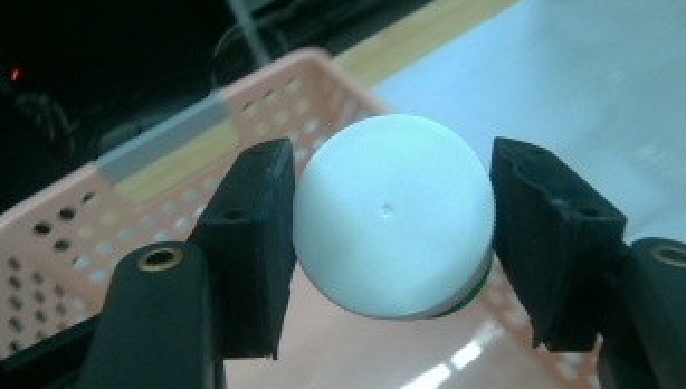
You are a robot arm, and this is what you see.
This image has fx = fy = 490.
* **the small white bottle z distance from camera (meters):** 0.091
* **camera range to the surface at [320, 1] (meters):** 2.062
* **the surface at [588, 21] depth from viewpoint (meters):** 0.373
